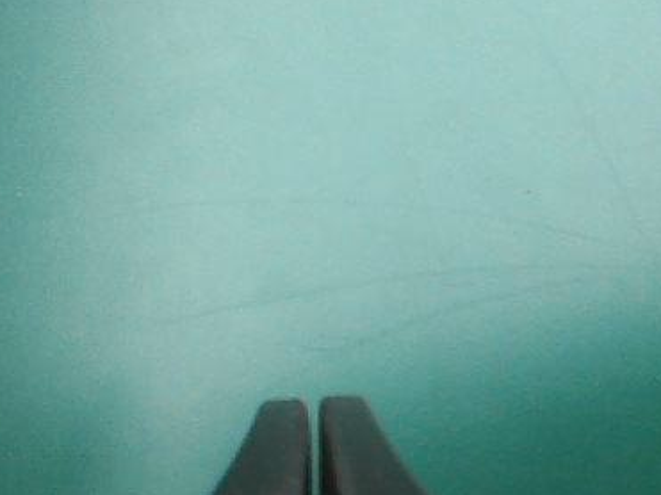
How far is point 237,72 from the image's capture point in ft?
0.859

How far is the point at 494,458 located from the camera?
26.7 centimetres

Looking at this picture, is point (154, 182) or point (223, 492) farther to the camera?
point (154, 182)

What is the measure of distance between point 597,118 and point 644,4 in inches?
1.83

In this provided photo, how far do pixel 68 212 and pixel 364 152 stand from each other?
90mm

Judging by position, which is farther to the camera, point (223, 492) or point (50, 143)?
point (50, 143)

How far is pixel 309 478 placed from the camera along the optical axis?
0.334ft

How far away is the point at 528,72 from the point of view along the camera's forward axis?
292mm

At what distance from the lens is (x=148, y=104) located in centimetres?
25.1

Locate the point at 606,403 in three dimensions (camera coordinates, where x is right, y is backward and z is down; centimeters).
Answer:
(8.6, -28.1, 4.9)

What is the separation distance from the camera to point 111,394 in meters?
0.235

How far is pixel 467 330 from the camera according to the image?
27.1cm

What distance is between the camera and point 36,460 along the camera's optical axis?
0.227 meters

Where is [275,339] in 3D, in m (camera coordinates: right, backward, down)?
(-0.016, -0.251, 0.026)

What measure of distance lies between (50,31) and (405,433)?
153 mm

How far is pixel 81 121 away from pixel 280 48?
0.065m

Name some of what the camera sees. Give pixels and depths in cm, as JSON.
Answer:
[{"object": "cover", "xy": [456, 114], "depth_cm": 28.3}]
